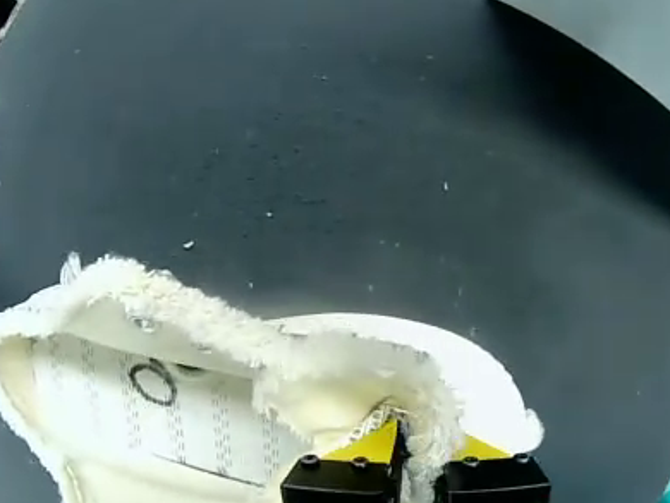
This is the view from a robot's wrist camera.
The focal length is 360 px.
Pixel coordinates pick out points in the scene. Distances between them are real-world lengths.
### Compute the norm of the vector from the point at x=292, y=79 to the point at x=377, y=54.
Around 0.042 meters, point to point.

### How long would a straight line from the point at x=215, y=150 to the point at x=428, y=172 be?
Best guess: 0.100 meters.

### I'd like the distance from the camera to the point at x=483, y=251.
0.160 meters or so.

